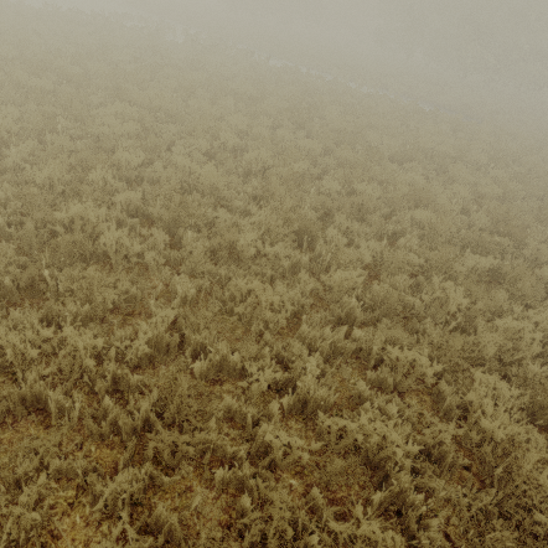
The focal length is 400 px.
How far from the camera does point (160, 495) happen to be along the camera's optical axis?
3.33 m

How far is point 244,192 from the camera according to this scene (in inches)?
293

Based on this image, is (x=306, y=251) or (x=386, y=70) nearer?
(x=306, y=251)

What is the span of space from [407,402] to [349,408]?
744mm

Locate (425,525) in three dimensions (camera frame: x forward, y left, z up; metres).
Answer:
(3.59, -1.22, -2.00)

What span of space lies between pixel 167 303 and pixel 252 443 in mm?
1986

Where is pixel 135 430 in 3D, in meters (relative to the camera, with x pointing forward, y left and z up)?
(3.51, 1.19, -1.32)

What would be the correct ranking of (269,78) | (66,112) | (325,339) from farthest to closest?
(269,78), (66,112), (325,339)

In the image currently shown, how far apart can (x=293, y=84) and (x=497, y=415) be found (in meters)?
16.1

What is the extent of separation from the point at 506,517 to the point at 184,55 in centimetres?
1872

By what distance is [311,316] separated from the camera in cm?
548

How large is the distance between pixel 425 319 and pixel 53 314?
463cm

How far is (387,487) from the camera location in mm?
3786

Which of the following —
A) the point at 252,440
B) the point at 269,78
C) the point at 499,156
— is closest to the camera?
the point at 252,440

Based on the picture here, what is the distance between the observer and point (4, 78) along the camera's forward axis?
9015 millimetres

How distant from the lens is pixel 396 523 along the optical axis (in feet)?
12.1

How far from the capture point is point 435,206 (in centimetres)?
897

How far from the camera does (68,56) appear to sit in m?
12.3

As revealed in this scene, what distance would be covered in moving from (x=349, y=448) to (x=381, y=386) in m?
0.96

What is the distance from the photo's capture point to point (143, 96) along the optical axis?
31.2ft

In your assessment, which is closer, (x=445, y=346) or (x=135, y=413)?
(x=135, y=413)

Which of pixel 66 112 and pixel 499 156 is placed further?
pixel 499 156
